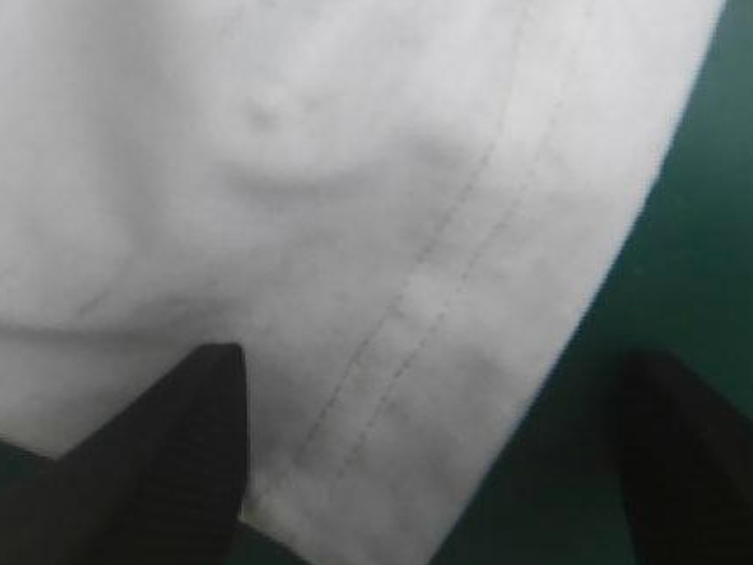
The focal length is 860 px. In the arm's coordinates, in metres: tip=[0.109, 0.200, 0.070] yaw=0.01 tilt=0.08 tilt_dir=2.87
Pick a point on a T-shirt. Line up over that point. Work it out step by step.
T-shirt: pixel (216, 65)
Where the gripper would land: (434, 408)
Gap right in the picture ≈ -0.025 m
Gap up in the picture ≈ 0.050 m
Picture right, in the arm's axes = (cos(yaw), sin(yaw)) = (cos(0.01), sin(0.01)) = (1.000, 0.010)
Picture up, in the arm's axes = (-sin(yaw), cos(yaw)) = (-0.010, 1.000)
Move = gap right * picture right + gap up * picture up = -0.025 * (1.000, 0.010) + 0.050 * (-0.010, 1.000) = (-0.026, 0.050) m
Target = tip + move = (0.109, 0.200) + (-0.026, 0.050) = (0.083, 0.250) m
Length of the move = sqrt((-0.026)^2 + 0.050^2) = 0.056 m
Lined up already (within 0.02 m)? 0.056 >= 0.02, so no
